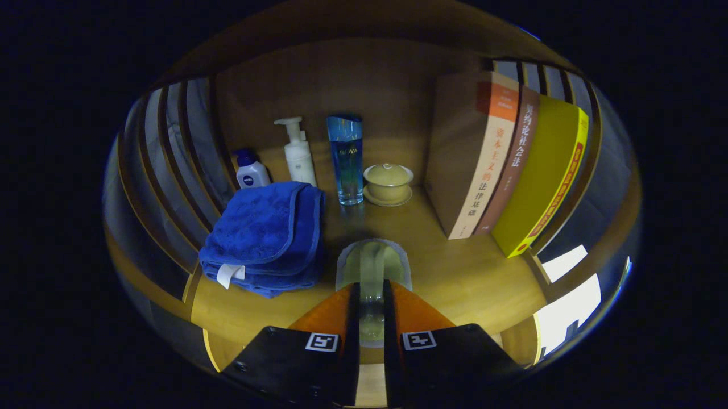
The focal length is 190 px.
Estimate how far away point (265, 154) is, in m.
0.309
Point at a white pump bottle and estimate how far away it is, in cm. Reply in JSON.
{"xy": [297, 149], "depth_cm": 27.9}
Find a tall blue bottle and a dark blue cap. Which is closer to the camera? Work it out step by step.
Tall blue bottle: at (342, 124), depth: about 23.2 cm
Dark blue cap: at (246, 157), depth: about 27.2 cm
Depths: 23.2 < 27.2
Closer: tall blue bottle
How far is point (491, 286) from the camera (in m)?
0.199
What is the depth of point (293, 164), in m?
0.294
